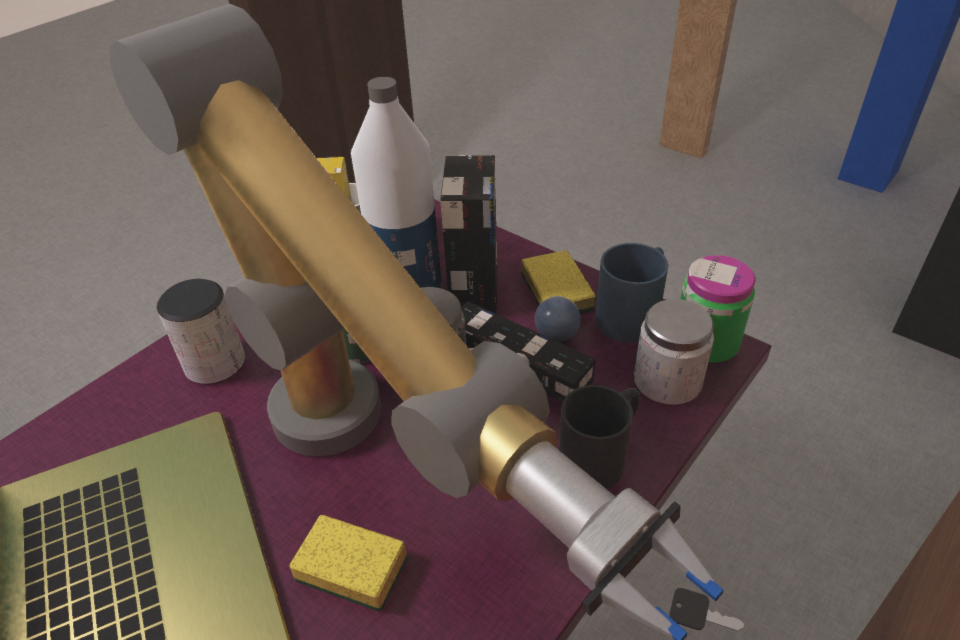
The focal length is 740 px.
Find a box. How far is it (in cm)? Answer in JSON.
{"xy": [470, 229], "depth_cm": 87.1}
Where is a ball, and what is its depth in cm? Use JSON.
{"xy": [557, 318], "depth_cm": 88.9}
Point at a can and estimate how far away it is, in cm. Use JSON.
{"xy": [201, 330], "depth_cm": 83.5}
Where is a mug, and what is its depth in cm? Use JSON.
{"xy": [598, 420], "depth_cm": 79.1}
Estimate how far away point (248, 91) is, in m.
0.610
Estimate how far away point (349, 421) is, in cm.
79.8
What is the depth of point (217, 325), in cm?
84.7
